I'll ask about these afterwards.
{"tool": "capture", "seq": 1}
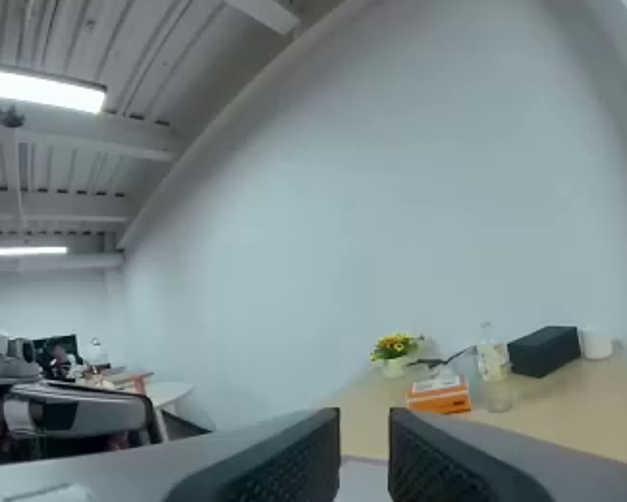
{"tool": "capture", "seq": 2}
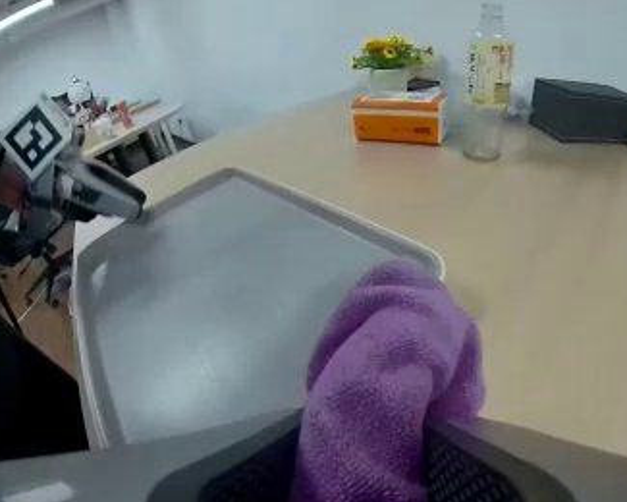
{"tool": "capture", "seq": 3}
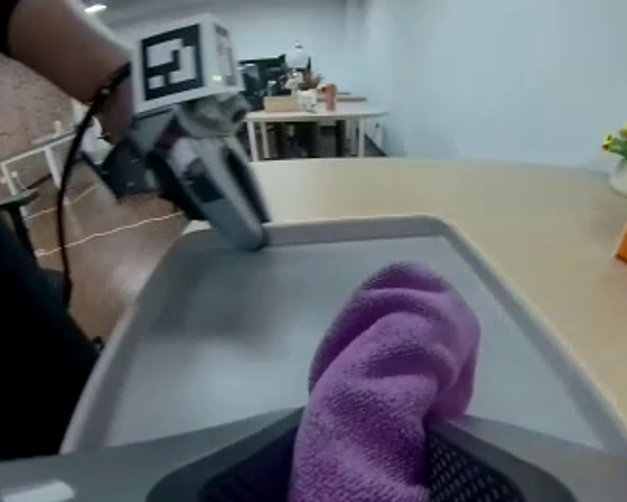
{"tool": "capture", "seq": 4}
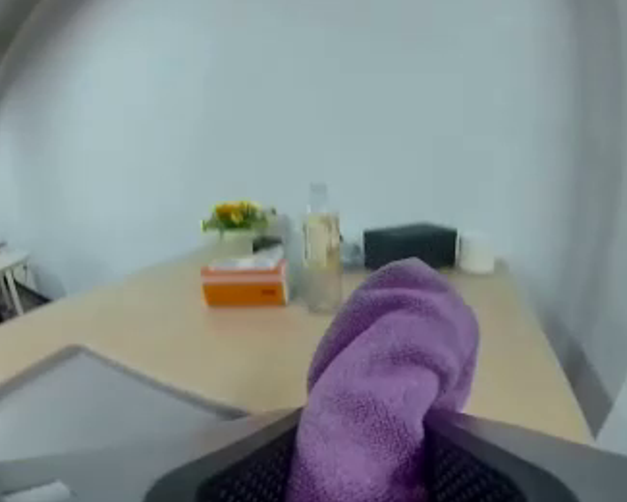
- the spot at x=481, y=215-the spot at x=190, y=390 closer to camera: spot at x=190, y=390
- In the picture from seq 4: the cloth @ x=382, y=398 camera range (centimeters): 7.4
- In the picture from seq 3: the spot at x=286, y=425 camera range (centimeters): 8.5
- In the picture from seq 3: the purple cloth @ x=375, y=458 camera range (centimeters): 7.1
